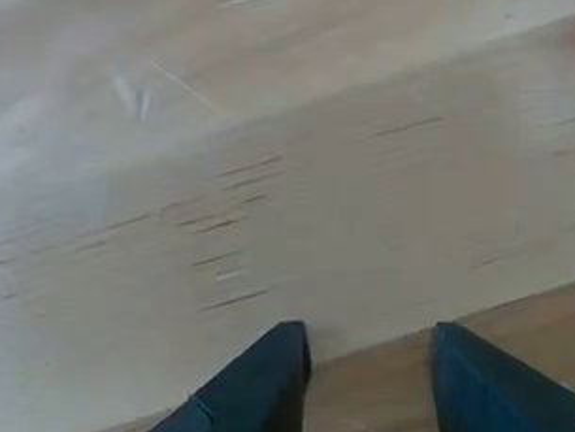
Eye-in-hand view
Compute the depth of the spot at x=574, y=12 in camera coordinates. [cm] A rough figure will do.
about 9 cm
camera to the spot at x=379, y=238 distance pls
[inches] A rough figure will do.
about 4 in
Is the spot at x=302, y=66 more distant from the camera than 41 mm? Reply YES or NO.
YES
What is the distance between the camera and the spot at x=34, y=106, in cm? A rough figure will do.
about 10 cm
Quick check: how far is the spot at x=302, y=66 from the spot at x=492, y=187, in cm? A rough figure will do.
about 4 cm
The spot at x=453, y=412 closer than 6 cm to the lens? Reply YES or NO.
NO
